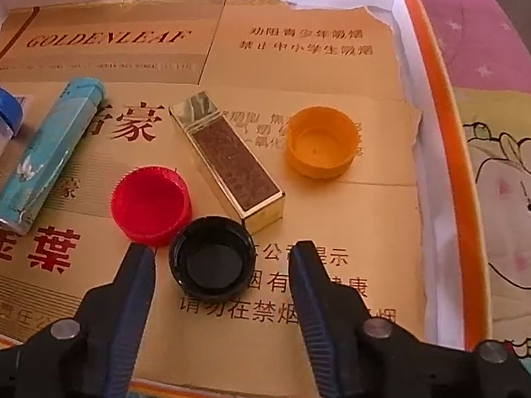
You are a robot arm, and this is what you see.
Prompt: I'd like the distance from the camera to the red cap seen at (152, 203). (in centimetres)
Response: 15.3 centimetres

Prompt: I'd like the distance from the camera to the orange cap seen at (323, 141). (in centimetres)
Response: 16.3 centimetres

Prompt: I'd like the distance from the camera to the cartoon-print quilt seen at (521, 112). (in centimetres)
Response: 17.5 centimetres

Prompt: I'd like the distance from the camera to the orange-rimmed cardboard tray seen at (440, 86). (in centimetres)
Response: 15.1 centimetres

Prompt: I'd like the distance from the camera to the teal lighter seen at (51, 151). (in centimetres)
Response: 16.5 centimetres

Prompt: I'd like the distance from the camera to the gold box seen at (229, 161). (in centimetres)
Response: 14.7 centimetres

